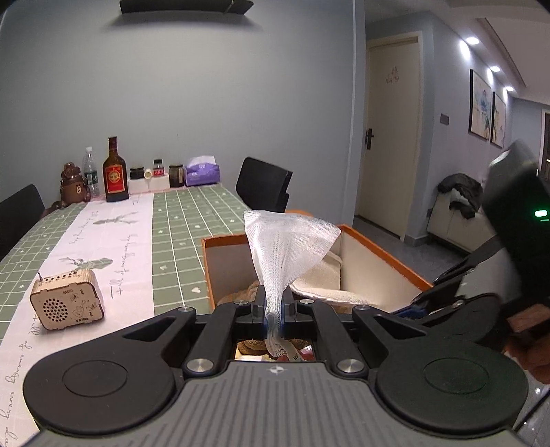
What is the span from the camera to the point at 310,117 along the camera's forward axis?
4.173 ft

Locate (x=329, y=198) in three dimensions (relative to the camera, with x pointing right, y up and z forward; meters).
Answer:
(0.322, 0.184, 1.522)

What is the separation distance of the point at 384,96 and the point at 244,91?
6.374 feet

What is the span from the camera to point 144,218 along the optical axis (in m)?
0.693

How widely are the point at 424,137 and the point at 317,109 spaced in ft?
4.294

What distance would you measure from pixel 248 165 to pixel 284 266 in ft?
3.005

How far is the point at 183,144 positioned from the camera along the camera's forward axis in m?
1.052

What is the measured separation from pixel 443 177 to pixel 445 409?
269.7cm

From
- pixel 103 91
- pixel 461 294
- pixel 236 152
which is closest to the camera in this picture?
pixel 461 294

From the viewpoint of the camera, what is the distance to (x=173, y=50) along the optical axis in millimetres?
859

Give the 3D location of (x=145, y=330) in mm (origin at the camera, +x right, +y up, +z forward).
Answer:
(-46, -36, 78)

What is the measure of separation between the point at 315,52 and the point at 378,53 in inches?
67.54

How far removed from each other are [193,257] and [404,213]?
7.704ft

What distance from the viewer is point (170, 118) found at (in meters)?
0.981

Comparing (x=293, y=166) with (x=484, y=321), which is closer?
(x=484, y=321)

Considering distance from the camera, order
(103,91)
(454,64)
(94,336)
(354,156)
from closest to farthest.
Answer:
(94,336) → (103,91) → (354,156) → (454,64)

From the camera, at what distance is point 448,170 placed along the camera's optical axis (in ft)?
6.936

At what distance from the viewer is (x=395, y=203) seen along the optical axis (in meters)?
2.431

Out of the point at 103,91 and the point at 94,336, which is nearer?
the point at 94,336

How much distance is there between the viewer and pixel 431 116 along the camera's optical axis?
180.9 cm

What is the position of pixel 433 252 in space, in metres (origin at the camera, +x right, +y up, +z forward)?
(1.527, -0.223, 2.142)

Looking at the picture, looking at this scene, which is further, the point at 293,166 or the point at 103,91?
the point at 293,166

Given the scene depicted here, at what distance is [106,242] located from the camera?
53.5 centimetres
